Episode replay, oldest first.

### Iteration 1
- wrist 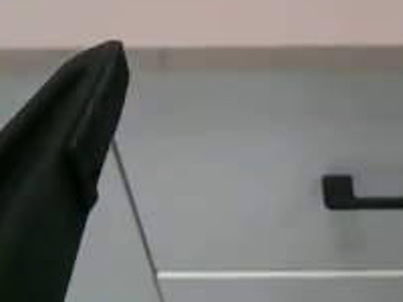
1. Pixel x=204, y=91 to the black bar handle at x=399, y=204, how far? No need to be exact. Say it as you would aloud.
fifteen centimetres

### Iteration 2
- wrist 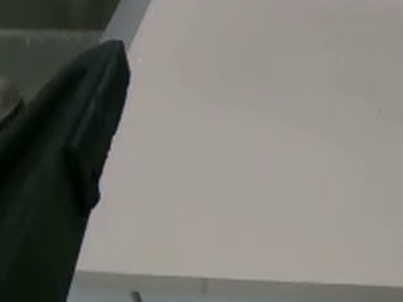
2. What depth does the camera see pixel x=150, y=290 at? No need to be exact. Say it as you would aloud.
thirty-six centimetres
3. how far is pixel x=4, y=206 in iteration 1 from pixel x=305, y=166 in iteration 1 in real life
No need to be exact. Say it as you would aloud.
thirty-three centimetres
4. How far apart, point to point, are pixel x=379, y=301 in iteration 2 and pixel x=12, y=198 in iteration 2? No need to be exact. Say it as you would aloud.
twenty-eight centimetres
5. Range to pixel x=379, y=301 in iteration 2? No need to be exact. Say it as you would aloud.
thirty-four centimetres
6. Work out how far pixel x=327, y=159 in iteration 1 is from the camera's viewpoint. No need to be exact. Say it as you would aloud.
forty-one centimetres
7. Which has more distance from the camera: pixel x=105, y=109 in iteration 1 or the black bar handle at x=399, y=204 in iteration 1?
the black bar handle at x=399, y=204 in iteration 1
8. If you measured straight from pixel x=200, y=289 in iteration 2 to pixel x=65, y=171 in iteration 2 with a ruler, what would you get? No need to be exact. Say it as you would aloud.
twenty-six centimetres
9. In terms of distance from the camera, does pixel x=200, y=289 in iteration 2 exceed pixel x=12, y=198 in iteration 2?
yes
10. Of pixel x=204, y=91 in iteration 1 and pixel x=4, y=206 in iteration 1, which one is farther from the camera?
pixel x=204, y=91 in iteration 1
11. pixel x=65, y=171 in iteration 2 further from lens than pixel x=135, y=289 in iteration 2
no
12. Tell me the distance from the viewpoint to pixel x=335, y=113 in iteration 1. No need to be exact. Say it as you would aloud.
thirty-eight centimetres
